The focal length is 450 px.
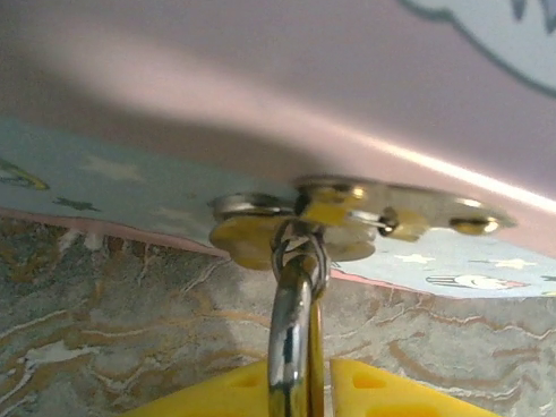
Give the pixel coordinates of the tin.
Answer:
(267, 58)

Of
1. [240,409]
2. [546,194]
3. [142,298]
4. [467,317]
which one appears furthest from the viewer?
[467,317]

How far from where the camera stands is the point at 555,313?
0.478 ft

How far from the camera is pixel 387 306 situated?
0.115m

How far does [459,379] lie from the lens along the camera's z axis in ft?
0.399

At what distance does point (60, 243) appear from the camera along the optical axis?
0.084 metres

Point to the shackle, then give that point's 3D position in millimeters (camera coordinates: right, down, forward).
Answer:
[290,330], at (2, 16, 59)

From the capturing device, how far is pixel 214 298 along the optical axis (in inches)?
3.75

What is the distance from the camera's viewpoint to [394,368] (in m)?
0.112

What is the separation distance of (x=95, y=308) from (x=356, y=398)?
0.051 m

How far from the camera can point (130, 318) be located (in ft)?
0.286

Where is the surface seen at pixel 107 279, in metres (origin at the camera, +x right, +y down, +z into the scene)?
(-0.033, 0.014, 0.087)

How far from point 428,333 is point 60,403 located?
90 mm

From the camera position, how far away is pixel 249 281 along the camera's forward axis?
0.099m

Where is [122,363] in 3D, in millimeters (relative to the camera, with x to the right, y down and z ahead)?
(-30, 30, 85)

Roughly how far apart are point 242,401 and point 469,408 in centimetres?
3.5

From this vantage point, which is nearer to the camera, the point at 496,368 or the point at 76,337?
the point at 76,337

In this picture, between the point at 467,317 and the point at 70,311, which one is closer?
the point at 70,311
